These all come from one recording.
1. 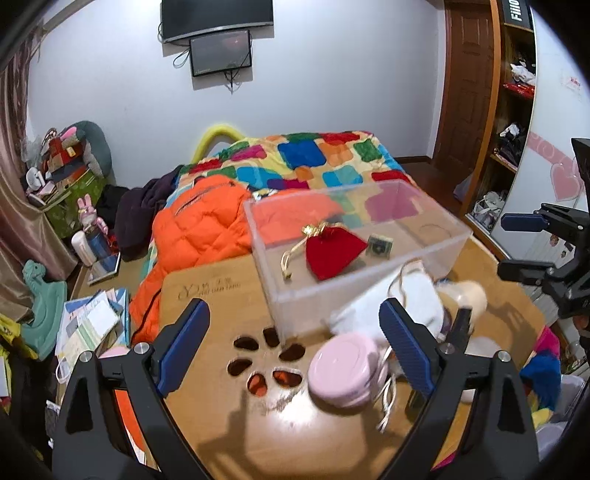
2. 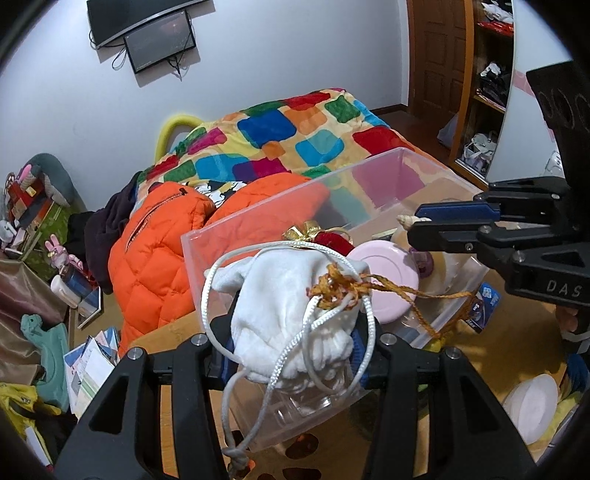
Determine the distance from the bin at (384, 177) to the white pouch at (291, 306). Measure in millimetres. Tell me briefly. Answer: Estimated: 214 millimetres.
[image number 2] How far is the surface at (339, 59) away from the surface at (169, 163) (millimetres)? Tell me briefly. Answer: 1595 millimetres
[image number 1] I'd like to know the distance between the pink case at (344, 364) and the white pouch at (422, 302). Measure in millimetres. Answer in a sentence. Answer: I'd say 83 millimetres.
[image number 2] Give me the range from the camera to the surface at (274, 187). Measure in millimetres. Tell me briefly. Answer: Close to 346 millimetres.
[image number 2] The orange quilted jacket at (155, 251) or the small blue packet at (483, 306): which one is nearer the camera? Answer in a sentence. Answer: The small blue packet sits closer.
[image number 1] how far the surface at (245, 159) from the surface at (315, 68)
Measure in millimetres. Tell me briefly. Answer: Looks like 1160 millimetres.
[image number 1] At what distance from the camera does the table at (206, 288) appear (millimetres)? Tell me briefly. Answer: Depth: 270 millimetres.
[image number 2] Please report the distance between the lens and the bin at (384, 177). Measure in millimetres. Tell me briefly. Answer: Close to 242 millimetres.
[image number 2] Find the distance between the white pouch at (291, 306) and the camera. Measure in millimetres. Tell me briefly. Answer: Roughly 80 millimetres.
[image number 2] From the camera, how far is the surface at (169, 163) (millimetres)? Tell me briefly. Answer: Estimated at 682 millimetres.
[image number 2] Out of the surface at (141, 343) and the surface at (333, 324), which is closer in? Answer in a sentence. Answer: It looks like the surface at (333, 324) is nearer.
